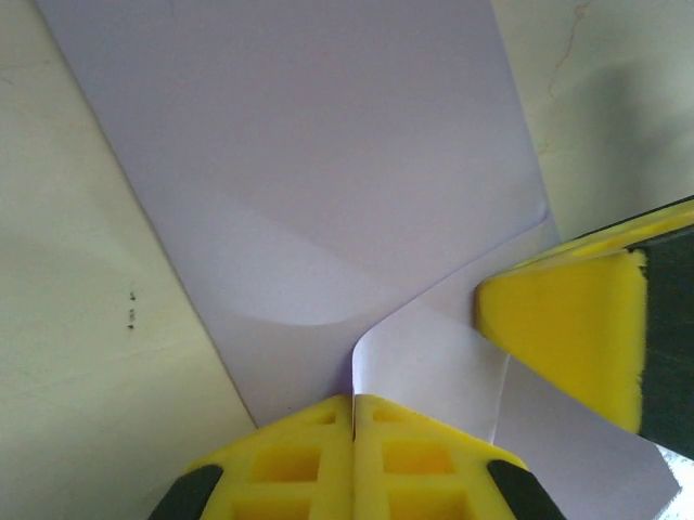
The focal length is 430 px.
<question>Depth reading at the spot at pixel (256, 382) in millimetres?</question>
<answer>86 mm.</answer>
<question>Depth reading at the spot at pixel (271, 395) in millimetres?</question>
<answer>88 mm.</answer>
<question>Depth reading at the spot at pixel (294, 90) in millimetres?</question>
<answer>88 mm.</answer>
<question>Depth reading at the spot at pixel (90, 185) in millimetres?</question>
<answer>72 mm.</answer>
